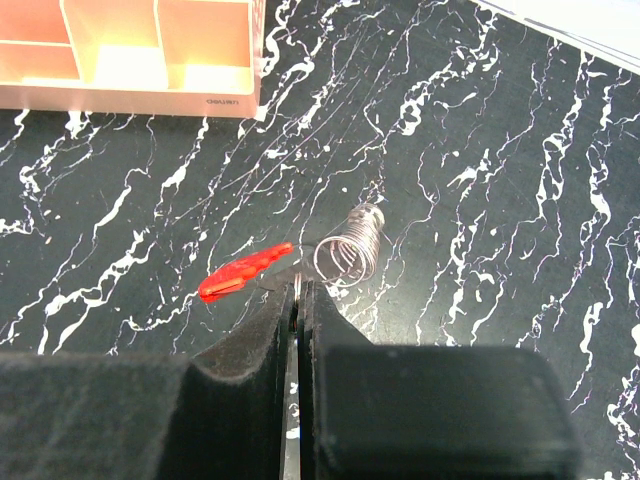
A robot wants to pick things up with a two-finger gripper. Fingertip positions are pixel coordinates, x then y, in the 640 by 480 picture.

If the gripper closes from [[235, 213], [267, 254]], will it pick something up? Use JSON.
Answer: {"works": false, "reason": "finger_hits_object"}

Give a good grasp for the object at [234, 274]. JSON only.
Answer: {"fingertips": [[237, 249], [261, 290]]}

